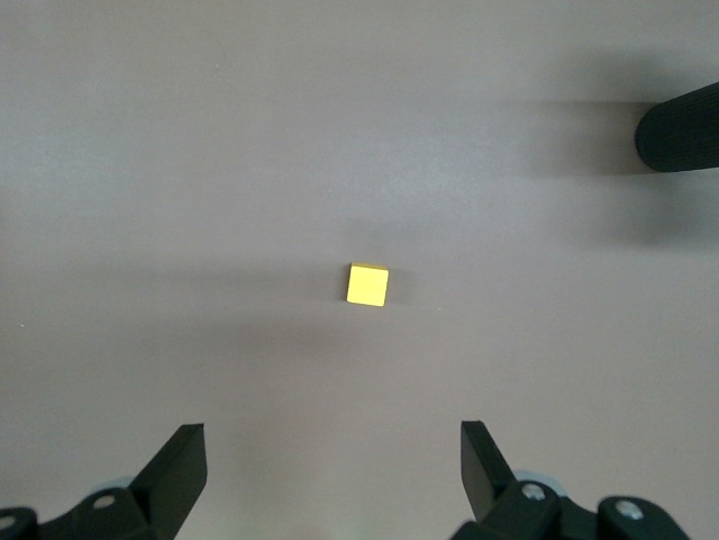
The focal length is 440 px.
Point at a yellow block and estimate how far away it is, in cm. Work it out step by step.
Location: (367, 278)
Edges: (365, 304), (370, 264)
Apparent span = √((370 - 365)² + (304 - 264)²) = 40 px
Real span ≈ 5.4 cm
Distance = focal length · real span / apparent span = 440 · 5.4 / 40 = 59.4 cm
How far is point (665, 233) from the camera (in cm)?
61.3
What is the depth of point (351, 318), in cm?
63.3
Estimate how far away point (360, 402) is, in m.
0.650
